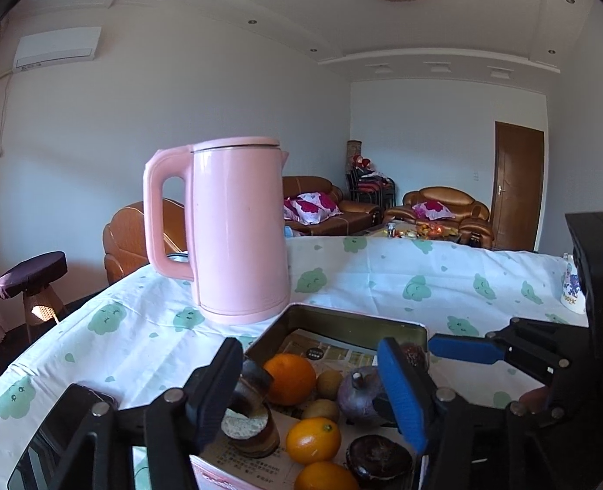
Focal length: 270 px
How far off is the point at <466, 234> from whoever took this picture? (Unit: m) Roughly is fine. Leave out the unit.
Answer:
2.8
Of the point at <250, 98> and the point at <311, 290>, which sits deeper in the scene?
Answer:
point at <250, 98>
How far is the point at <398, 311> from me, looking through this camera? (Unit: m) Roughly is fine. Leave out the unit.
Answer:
0.3
